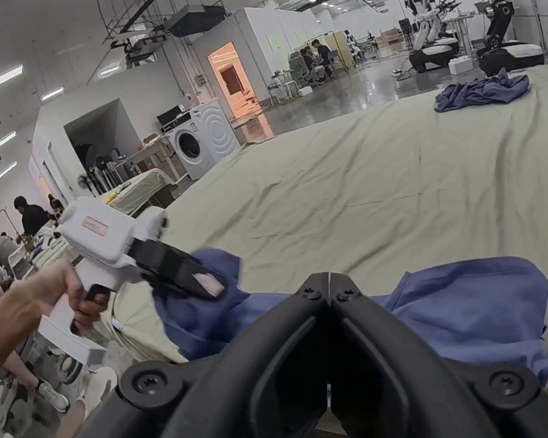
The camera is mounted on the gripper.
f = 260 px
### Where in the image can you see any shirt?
(x=473, y=310)

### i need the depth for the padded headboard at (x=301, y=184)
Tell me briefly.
The camera can't see the padded headboard from here.

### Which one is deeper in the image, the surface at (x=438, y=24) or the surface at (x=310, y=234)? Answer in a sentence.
Between the surface at (x=310, y=234) and the surface at (x=438, y=24), the greater distance from the camera belongs to the surface at (x=438, y=24).

